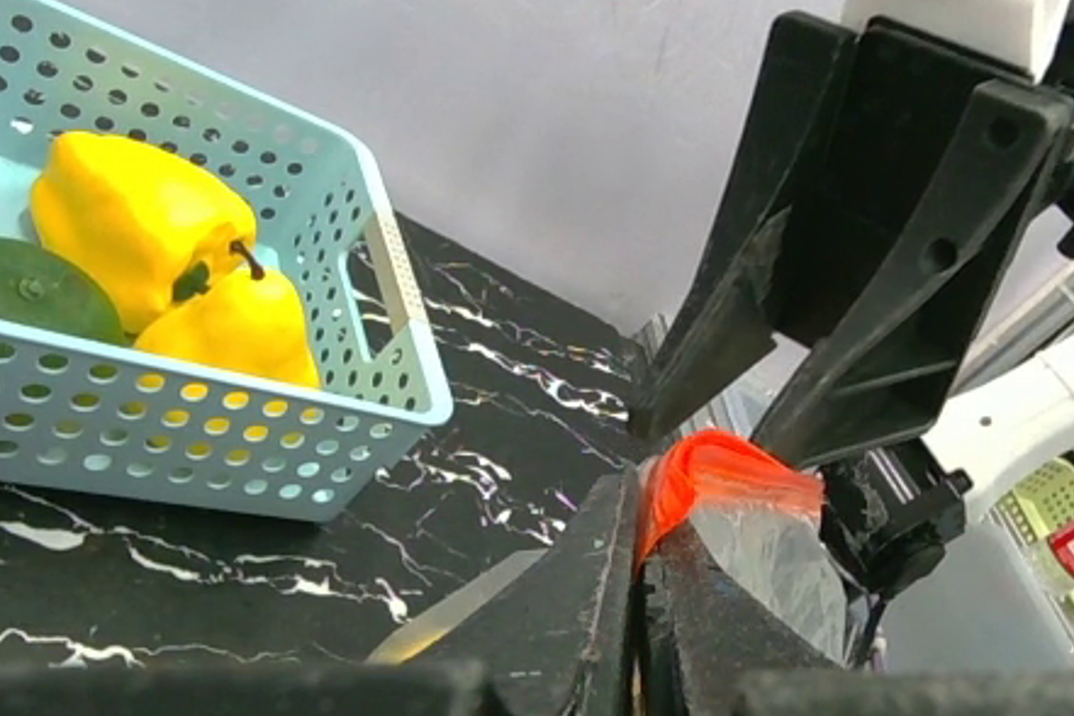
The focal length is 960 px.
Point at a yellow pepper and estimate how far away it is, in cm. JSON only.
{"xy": [132, 213], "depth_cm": 38.6}
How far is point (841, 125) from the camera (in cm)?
27.0
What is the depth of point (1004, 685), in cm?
3.3
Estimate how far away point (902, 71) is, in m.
0.254
